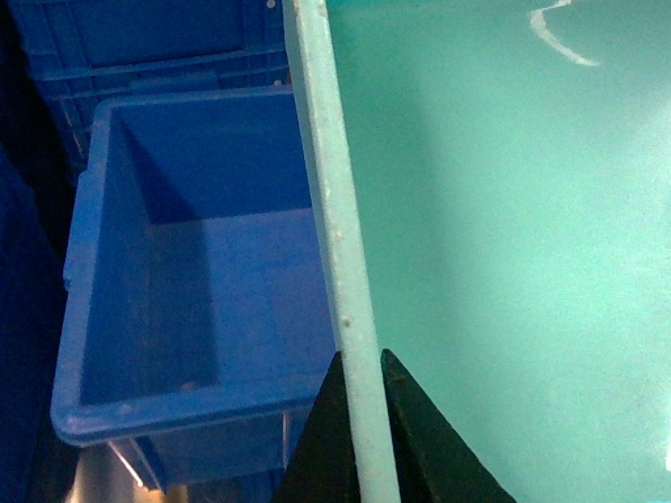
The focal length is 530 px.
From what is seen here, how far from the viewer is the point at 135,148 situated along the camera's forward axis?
539 mm

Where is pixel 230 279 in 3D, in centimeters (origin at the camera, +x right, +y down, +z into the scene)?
(-11.4, 3.1, 57.4)

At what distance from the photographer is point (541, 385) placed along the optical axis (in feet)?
0.510

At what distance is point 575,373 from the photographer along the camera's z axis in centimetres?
15.8

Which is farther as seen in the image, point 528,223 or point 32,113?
point 32,113

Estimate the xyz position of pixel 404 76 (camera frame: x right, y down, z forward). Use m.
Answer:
(0.022, -0.057, 0.175)

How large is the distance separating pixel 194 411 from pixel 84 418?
0.193 ft

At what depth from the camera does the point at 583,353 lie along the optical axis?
6.32 inches

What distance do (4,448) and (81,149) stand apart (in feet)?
1.140

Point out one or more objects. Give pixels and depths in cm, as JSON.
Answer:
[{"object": "open dark blue crate", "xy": [199, 283], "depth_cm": 56.7}]

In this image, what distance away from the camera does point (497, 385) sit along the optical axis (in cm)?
15.3

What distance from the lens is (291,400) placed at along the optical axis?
0.980ft

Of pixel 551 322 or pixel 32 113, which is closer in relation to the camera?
pixel 551 322

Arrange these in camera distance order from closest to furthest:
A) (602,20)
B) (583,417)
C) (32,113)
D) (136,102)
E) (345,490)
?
(345,490) < (583,417) < (602,20) < (136,102) < (32,113)

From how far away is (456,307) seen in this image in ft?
0.518

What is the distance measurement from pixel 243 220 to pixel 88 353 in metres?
0.329

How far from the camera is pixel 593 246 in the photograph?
171mm

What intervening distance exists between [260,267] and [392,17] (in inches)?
17.01
